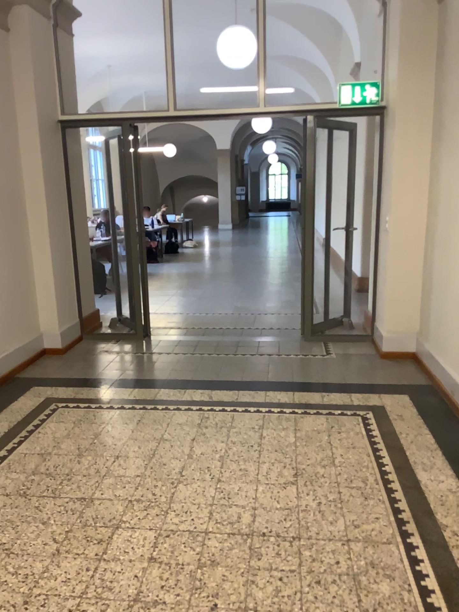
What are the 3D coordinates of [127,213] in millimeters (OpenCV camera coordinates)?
(-1012, -860, 4996)

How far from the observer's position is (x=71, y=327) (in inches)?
195

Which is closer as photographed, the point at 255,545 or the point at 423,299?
the point at 255,545

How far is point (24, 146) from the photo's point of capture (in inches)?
170

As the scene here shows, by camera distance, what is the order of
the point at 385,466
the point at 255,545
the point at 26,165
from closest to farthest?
the point at 255,545
the point at 385,466
the point at 26,165

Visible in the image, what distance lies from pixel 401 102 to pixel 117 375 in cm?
316

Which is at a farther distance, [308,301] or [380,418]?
[308,301]

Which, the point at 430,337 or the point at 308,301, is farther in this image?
the point at 308,301

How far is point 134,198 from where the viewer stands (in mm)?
4961

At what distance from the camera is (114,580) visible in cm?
192

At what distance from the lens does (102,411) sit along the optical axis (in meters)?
3.44

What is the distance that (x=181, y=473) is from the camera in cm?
265

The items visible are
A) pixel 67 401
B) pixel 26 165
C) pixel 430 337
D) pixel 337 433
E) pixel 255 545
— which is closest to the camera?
pixel 255 545

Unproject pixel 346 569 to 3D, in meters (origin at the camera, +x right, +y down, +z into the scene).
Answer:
(0.46, 1.05, 1.96)

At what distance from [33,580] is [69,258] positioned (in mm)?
3427

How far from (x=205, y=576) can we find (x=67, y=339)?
335 centimetres

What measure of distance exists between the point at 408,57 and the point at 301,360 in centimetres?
258

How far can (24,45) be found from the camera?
4.28 meters

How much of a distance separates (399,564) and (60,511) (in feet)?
4.94

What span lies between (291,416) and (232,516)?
1116 millimetres

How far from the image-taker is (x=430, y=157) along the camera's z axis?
398cm

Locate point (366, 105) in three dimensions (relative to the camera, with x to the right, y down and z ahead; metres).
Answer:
(1.22, -1.73, 4.48)

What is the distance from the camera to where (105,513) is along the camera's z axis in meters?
2.32
